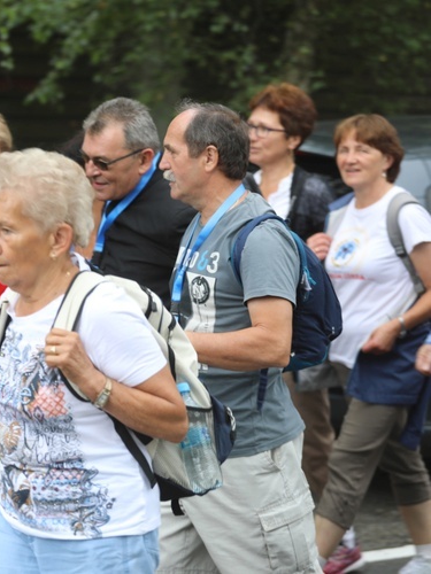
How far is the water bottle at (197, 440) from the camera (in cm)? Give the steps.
Endpoints: (194, 395), (202, 494)
True size ~ 25.6 cm
Size in the image = sqrt((202 - 194)**2 + (494 - 395)**2) = 99 px
Focal length ~ 2560 px
Distance from the camera = focal length * true size / size in the image = 2560 * 25.6 / 99 = 662.0 cm
